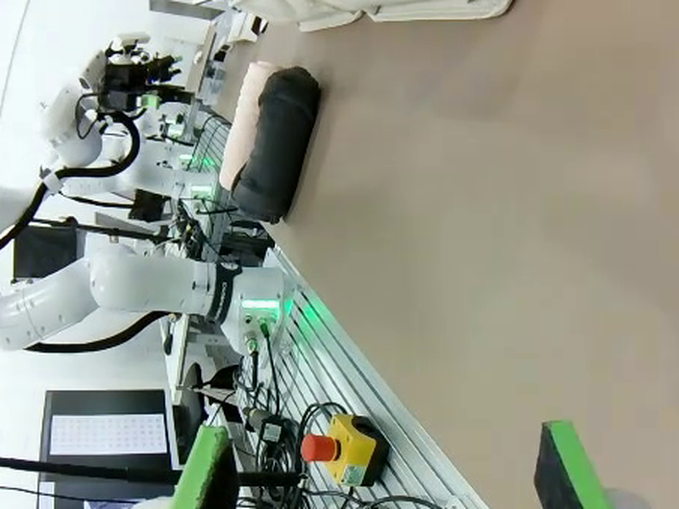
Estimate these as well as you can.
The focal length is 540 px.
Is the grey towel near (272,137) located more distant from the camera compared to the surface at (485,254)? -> yep
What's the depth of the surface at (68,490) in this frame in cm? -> 106.3cm
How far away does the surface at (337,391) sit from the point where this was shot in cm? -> 84.5cm
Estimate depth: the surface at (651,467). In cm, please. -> 21.7cm
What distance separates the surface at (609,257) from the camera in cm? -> 26.8cm
